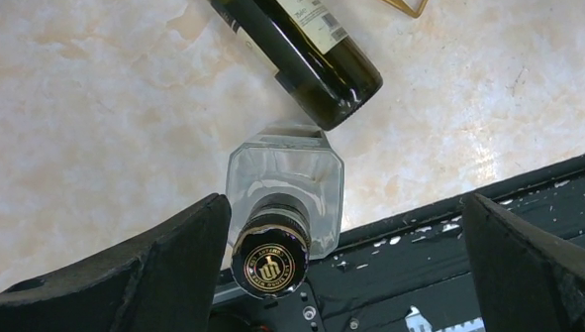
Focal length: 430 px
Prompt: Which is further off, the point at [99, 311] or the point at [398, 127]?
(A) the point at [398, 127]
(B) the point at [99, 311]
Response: (A) the point at [398, 127]

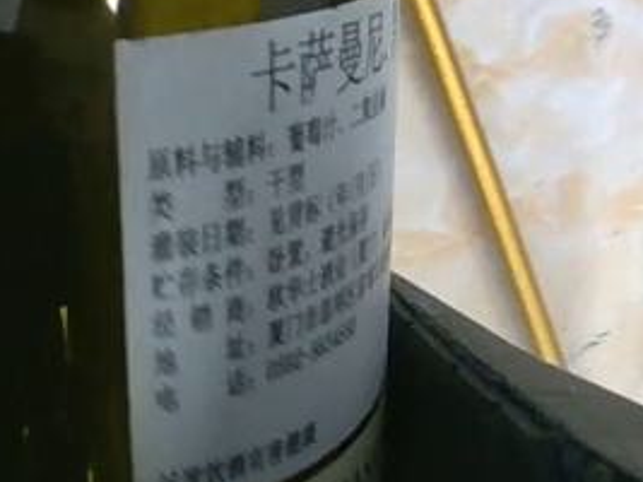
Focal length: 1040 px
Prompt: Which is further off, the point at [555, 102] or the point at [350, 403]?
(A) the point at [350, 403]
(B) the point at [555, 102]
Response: (B) the point at [555, 102]

